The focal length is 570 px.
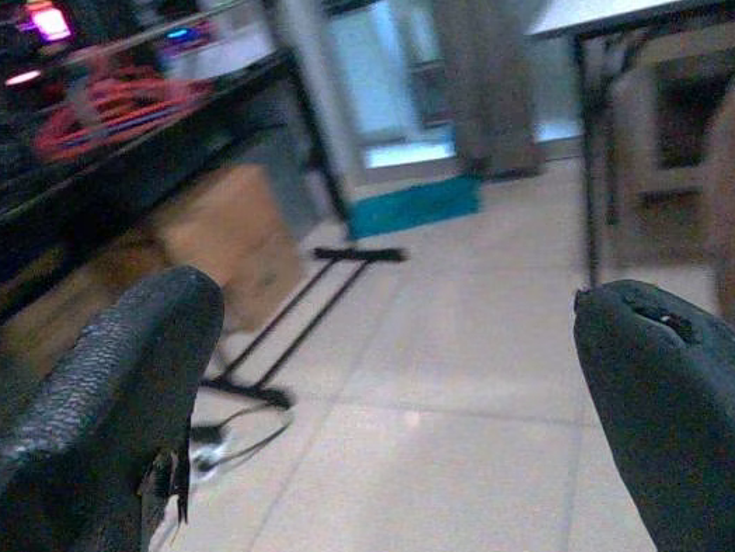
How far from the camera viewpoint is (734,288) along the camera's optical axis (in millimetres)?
573

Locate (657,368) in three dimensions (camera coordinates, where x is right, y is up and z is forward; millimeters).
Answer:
(39, -12, 79)

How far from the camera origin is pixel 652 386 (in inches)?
3.15

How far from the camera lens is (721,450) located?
0.068 m

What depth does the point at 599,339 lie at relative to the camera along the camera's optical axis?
0.310ft

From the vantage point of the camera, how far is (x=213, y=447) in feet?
4.175

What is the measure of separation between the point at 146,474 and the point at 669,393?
0.067 metres

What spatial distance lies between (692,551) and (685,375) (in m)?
0.023

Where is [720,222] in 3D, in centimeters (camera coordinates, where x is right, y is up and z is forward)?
(35.4, 5.4, 58.4)

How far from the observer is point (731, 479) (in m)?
0.066

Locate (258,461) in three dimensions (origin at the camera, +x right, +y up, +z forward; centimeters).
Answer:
(-23.9, -40.6, 126.5)

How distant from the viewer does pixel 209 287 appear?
0.098 meters

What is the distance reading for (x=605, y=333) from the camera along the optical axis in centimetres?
9.2

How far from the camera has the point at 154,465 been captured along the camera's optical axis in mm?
71

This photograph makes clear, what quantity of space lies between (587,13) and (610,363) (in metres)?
1.020
